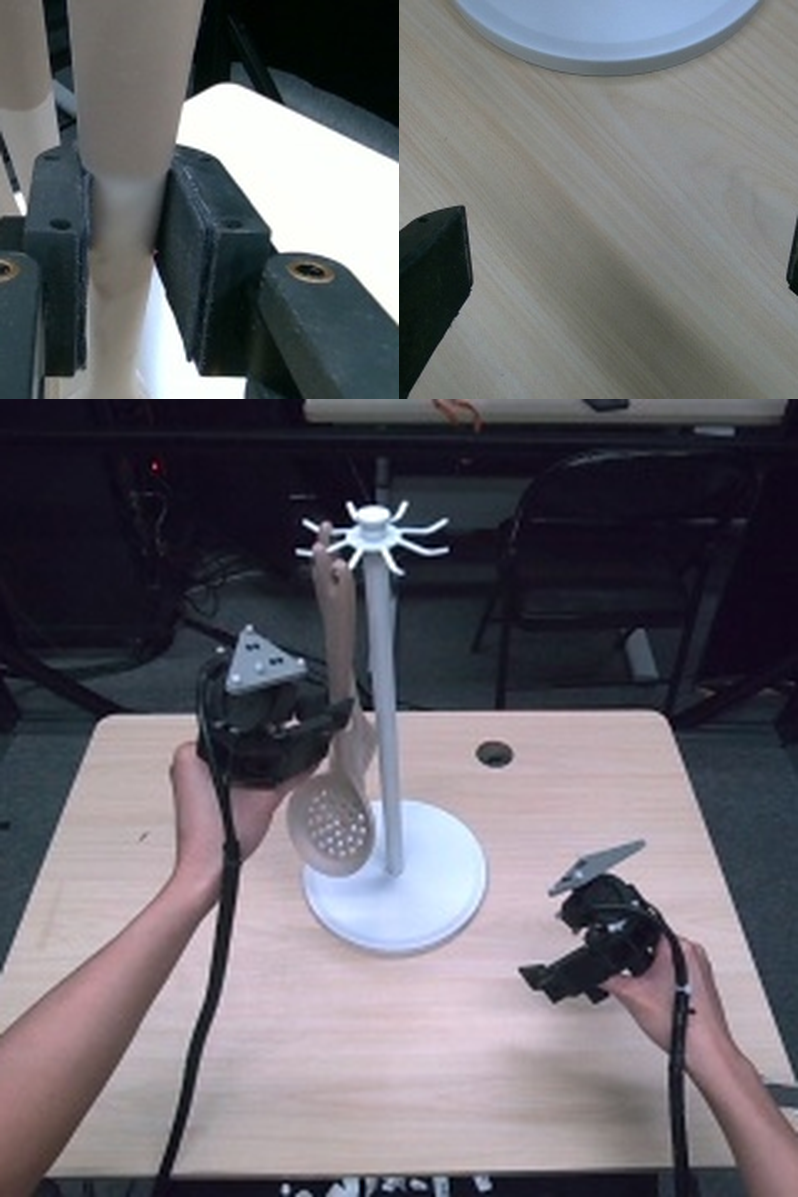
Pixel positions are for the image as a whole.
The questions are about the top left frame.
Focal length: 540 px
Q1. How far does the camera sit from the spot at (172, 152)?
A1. 100 mm

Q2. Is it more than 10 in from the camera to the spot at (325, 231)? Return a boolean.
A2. true

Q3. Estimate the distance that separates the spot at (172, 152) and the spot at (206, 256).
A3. 24 mm

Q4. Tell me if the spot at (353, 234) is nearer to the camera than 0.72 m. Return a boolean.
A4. true

